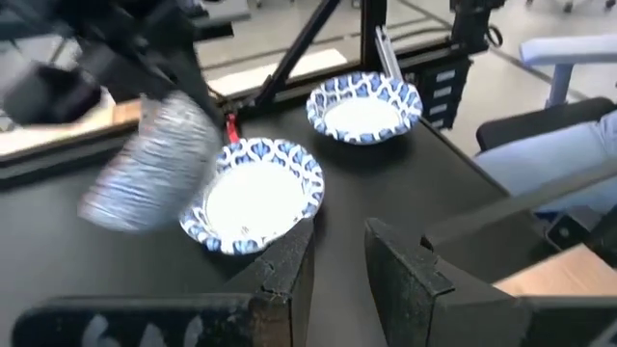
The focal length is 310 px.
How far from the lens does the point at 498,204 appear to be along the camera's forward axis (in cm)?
17.3

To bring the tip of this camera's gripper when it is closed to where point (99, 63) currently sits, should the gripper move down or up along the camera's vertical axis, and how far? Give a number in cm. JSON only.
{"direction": "up", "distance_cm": 9.4}

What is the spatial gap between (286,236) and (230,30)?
902 mm

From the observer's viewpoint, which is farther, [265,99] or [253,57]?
[253,57]

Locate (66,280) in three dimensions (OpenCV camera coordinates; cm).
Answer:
(-29.1, 12.4, 36.7)

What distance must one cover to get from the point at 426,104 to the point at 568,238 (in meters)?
0.437

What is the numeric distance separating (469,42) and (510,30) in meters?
2.325

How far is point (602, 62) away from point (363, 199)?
0.738m

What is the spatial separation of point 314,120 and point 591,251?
0.355 m

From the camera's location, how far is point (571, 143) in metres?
0.657

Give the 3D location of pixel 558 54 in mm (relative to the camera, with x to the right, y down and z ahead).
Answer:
(583, -288, 728)

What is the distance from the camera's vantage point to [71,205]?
1.488 ft

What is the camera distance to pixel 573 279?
0.890ft

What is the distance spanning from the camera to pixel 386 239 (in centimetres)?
8.5

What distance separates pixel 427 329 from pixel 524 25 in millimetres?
3163

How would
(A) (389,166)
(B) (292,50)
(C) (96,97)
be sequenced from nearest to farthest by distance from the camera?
(C) (96,97) → (A) (389,166) → (B) (292,50)

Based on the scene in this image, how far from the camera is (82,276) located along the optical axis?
14.56 inches

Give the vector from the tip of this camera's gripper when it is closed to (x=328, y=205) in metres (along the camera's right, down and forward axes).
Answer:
(0.012, 0.019, 0.303)

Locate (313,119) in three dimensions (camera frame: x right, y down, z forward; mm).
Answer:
(4, -89, 482)

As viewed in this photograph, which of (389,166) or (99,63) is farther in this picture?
(389,166)

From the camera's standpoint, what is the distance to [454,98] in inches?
27.66

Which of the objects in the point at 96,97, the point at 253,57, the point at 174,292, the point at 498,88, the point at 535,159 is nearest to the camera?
the point at 96,97

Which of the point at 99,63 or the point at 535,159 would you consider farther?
the point at 535,159

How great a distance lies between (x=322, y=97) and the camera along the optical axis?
53.8 cm

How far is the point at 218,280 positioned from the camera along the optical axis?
1.156 feet

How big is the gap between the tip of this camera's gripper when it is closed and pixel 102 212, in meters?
0.168

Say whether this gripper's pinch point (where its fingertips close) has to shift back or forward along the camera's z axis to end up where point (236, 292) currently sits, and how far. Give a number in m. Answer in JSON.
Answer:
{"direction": "back", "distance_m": 0.052}
